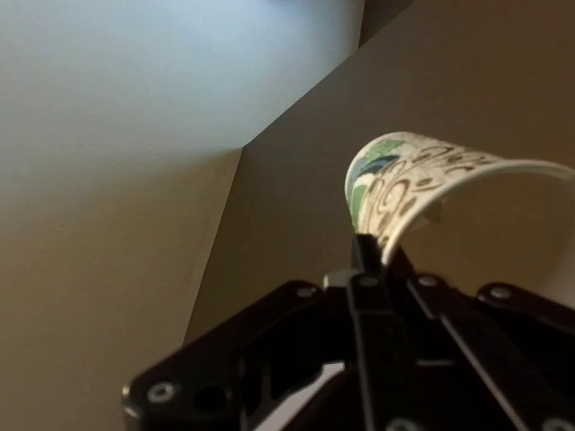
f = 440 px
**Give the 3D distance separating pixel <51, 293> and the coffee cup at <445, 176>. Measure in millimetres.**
approximately 1077 millimetres

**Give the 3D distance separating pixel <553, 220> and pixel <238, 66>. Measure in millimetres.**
approximately 1528 millimetres

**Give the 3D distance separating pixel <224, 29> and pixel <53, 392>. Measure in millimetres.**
approximately 1247 millimetres

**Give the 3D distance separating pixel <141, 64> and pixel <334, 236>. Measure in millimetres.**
approximately 846 millimetres

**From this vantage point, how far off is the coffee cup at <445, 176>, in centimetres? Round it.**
approximately 16 centimetres

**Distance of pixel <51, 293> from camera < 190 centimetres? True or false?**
true

